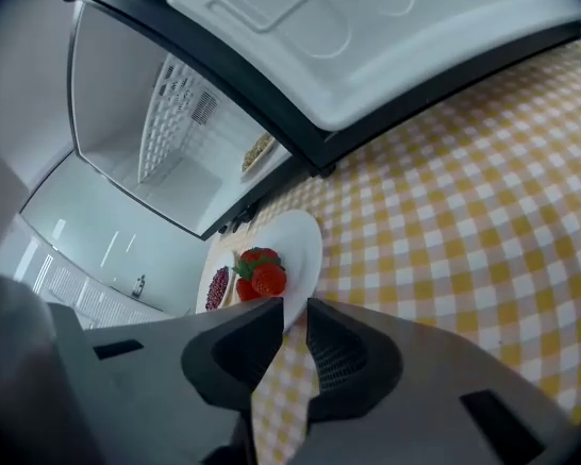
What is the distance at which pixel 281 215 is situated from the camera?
0.227 metres

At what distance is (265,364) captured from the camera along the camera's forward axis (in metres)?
0.084

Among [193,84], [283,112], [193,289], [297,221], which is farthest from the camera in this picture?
[193,289]

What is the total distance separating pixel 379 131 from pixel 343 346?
0.155 m

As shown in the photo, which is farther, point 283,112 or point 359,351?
point 283,112

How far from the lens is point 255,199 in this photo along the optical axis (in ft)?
0.895

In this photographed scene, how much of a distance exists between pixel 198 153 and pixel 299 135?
447mm

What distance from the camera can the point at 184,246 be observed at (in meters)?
1.435

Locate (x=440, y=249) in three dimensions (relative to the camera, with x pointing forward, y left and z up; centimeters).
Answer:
(7.6, -9.0, -1.2)

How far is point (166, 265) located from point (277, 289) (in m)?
1.601

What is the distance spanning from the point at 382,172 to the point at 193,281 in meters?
1.711

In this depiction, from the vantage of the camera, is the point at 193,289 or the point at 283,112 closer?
the point at 283,112

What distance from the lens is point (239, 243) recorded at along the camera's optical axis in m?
0.339

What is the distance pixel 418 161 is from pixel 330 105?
9.4 cm

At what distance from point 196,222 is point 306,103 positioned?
45.1 centimetres

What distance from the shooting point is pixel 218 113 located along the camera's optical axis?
0.324m

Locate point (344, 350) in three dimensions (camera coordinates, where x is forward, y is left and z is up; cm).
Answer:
(6.8, -2.6, -5.8)

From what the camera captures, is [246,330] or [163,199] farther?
[163,199]

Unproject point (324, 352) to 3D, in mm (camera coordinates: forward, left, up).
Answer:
(85, -20, -73)

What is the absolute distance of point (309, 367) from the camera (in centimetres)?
10.3

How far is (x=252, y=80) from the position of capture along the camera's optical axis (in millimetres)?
91

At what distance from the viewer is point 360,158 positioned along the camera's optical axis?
0.551 feet

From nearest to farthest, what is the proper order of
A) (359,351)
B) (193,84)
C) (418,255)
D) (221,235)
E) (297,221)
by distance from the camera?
(359,351), (418,255), (297,221), (193,84), (221,235)
